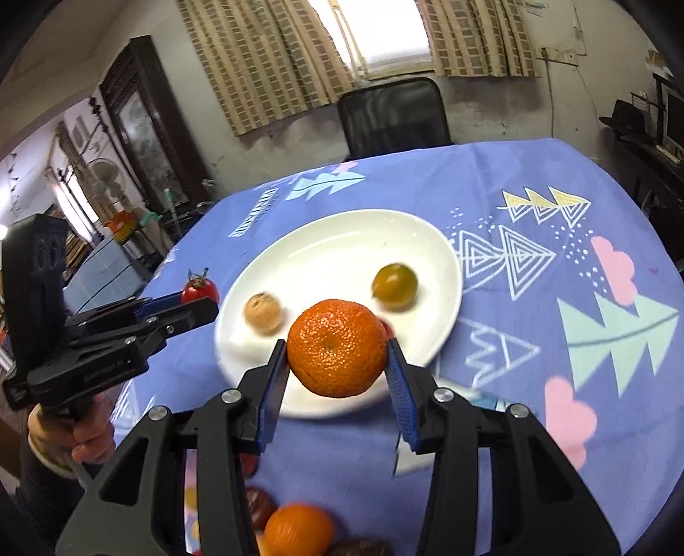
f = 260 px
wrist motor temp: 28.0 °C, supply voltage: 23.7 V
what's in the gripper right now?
An orange mandarin

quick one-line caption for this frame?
A black gripper with an orange citrus fruit in its jaws is over a white plate on a table with a patterned blue cover, while a second hand-held gripper holds a small red tomato at the left.

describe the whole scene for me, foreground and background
A table with a blue cover printed with trees and clouds holds a white plate with a few small round items on it, and more fruit sits near the bottom edge of the view. Two black grippers are over the table, one with an orange citrus fruit and the other, held by a person's hand, with a small red tomato. Behind the table are a black mesh-back chair, a bright window with patterned curtains and a worn pale wall.

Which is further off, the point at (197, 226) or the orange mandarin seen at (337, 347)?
the point at (197, 226)

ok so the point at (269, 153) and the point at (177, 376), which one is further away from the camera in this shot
the point at (269, 153)

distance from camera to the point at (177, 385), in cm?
26.4 cm

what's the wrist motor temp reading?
28.0 °C

